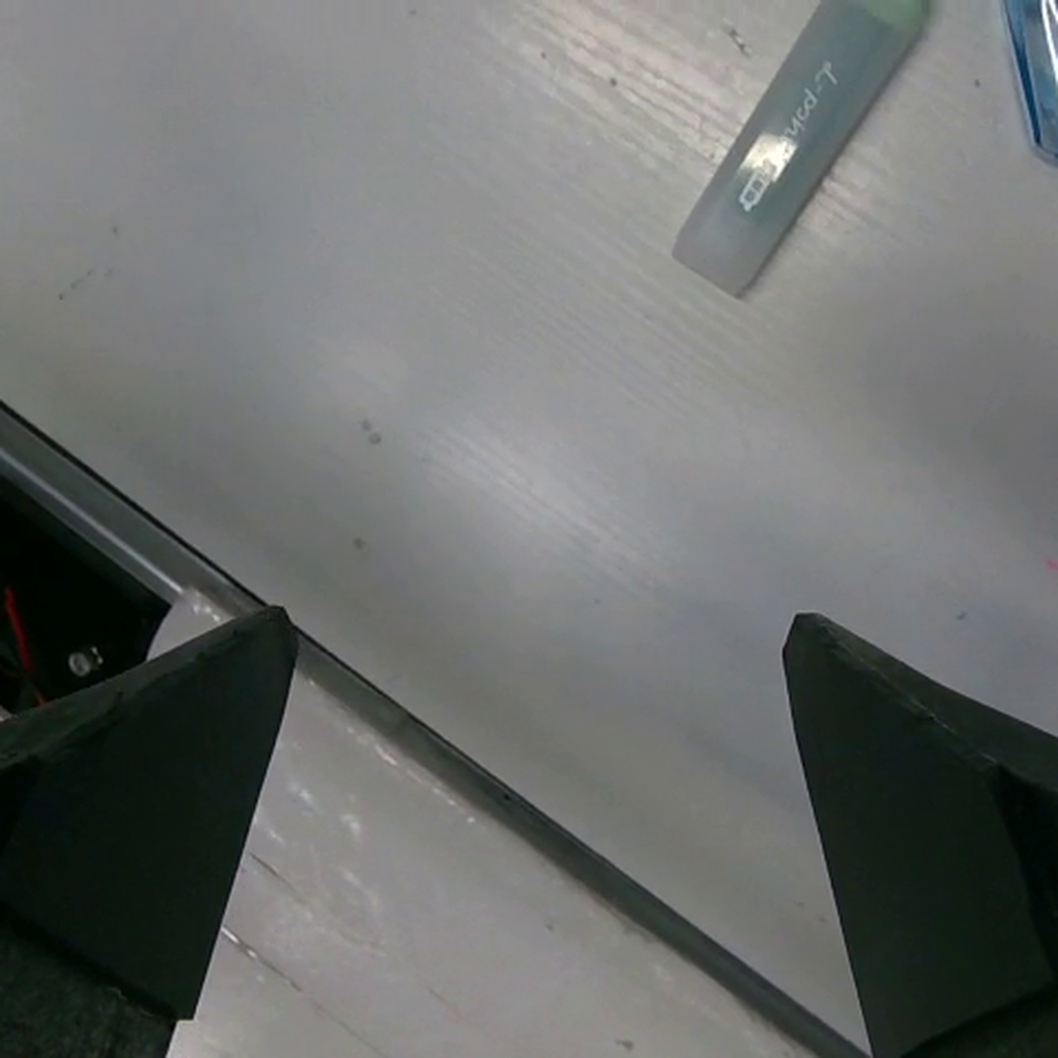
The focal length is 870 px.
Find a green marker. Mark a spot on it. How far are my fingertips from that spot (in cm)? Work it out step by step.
Where the fingertips would meet: pixel (533, 634), depth ≈ 14.9 cm
Green marker: pixel (854, 42), depth ≈ 20.9 cm
Ahead = object depth − fingertip depth = 20.9 − 14.9 = 6.0 cm
Right of the fingertips ≈ 7.6 cm
Down from the fingertips ≈ -13.6 cm
Total distance = √(ahead² + right² + down²) = √(6.0² + 7.6² + (-13.6)²) = 16.7 cm
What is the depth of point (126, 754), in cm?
9.6
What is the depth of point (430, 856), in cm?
32.3
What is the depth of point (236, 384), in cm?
30.3
